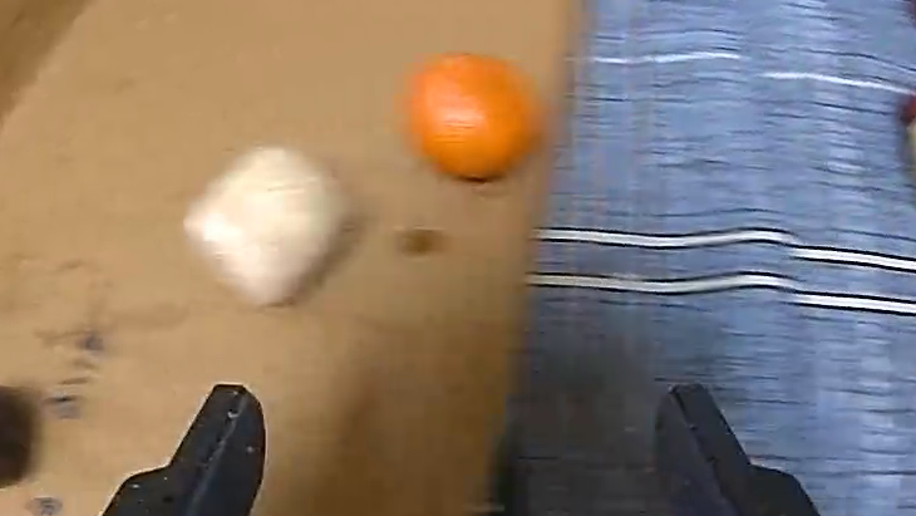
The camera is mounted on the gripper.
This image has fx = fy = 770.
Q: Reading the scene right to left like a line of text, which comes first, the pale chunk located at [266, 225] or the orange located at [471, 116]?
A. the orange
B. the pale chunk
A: A
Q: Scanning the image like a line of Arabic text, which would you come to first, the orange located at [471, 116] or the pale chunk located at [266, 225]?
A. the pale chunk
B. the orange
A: B
